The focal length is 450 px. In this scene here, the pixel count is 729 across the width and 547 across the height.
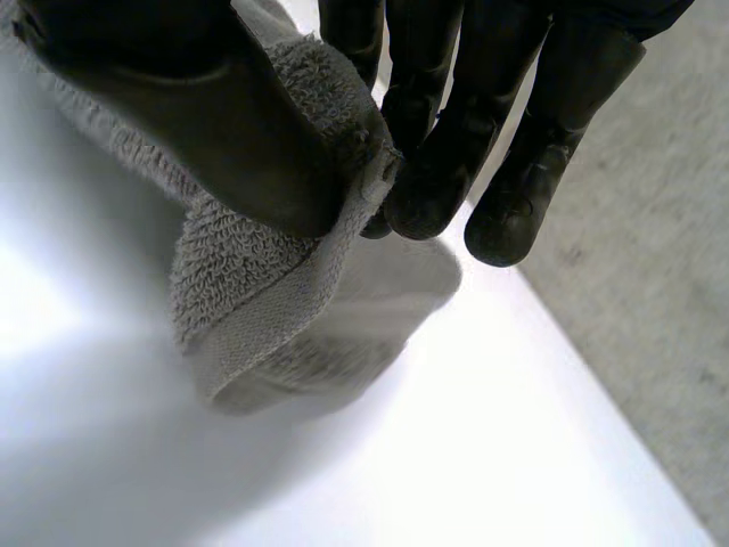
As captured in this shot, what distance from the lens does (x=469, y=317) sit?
491 mm

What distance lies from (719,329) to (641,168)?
21.0 centimetres

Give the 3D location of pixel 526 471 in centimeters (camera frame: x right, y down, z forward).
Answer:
(15.0, 18.2, 40.2)

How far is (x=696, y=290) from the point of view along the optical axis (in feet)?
1.72

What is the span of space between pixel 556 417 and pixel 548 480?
84 millimetres

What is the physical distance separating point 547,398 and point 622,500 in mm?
123

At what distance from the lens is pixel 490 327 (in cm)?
50.2

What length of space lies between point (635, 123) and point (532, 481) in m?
0.45

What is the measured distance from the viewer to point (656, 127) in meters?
0.54

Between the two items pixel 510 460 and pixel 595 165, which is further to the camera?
pixel 595 165

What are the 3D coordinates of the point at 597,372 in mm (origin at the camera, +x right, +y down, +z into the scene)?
(313, 135, 589)

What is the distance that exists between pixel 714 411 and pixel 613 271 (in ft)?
0.63

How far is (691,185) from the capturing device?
0.52 metres

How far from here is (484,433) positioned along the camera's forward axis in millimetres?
398

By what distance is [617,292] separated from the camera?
57.3 cm

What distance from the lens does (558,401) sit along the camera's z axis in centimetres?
50.0

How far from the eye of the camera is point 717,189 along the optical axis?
50.9 cm

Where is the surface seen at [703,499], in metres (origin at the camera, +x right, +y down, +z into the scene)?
(0.405, 0.272, 0.526)

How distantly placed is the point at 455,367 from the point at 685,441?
0.34 m

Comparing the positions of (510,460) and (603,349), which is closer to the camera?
(510,460)
